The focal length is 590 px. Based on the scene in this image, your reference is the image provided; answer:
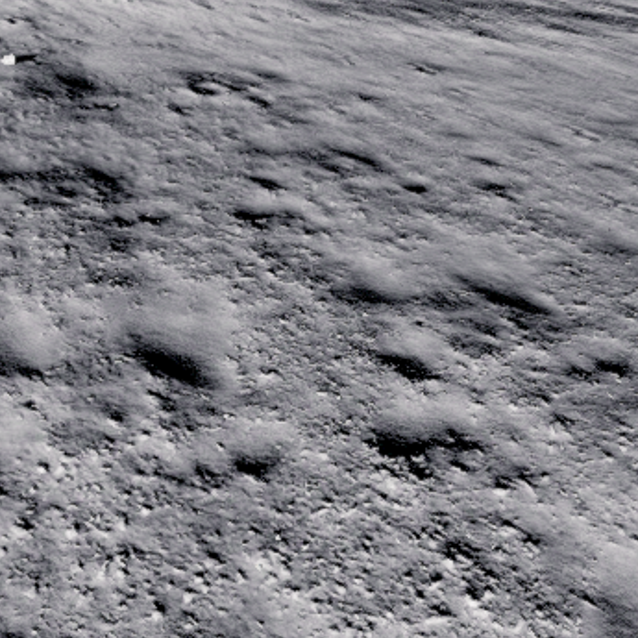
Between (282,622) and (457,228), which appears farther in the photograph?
(457,228)

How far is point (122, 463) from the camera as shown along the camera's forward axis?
4.88 metres

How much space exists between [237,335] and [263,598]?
273 cm

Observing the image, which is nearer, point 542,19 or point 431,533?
point 431,533

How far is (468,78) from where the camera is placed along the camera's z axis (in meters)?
14.3

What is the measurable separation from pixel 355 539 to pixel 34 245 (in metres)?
5.13

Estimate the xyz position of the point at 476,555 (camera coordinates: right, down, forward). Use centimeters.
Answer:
(118, 179, 472)

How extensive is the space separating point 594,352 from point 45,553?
19.0 feet

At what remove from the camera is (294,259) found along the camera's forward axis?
24.5ft

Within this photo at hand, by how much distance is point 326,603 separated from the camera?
427cm

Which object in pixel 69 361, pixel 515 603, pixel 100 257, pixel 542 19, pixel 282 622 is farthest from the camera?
pixel 542 19

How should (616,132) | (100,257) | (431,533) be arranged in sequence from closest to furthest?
(431,533) < (100,257) < (616,132)

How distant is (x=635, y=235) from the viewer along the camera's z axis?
9057 millimetres

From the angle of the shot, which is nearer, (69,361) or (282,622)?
(282,622)

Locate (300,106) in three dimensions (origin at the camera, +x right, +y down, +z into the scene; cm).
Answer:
(-40, -431, 1169)

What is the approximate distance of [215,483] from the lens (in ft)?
16.0

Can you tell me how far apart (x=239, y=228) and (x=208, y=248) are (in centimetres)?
66

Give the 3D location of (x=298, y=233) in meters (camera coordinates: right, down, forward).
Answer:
(-0.29, -1.17, 7.95)

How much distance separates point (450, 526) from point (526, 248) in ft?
15.6

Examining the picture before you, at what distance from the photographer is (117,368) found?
566 centimetres

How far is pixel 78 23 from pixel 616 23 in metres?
18.7

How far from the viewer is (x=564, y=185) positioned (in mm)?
10151

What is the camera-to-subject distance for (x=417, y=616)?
14.1 feet
